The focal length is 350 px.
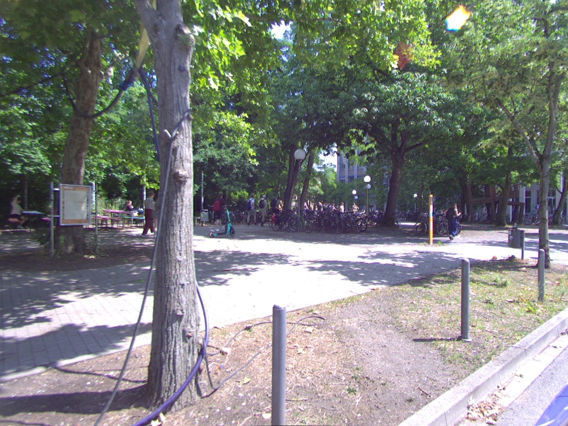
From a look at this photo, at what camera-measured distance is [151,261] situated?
795 centimetres

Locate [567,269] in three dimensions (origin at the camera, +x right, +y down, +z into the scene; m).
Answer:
(6.70, 1.30, 8.11)

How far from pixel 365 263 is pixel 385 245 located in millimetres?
3879

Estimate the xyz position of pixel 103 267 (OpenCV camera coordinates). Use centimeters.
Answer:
(-364, 105, 725)

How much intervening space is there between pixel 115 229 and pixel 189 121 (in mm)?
15312

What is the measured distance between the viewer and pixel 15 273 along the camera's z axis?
6.40 meters

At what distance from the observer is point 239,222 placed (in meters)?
24.2

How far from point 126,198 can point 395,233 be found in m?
18.2

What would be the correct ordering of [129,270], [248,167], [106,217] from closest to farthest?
[129,270]
[106,217]
[248,167]

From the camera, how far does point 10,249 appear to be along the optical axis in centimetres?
970

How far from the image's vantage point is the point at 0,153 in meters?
15.2

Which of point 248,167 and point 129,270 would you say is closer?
point 129,270

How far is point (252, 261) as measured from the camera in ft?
27.1

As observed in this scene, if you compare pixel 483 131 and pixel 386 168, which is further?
pixel 386 168

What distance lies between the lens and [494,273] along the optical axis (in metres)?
7.45

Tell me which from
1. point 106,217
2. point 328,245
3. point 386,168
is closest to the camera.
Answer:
point 328,245

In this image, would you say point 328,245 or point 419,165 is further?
point 419,165

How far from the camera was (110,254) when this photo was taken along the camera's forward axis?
8.87m

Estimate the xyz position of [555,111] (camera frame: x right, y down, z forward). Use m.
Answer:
(6.35, -2.28, 8.00)

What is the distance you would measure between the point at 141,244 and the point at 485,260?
32.2ft

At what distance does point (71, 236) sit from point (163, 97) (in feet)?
42.2

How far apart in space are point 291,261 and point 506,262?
5.44 m

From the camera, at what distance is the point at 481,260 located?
9.10 metres
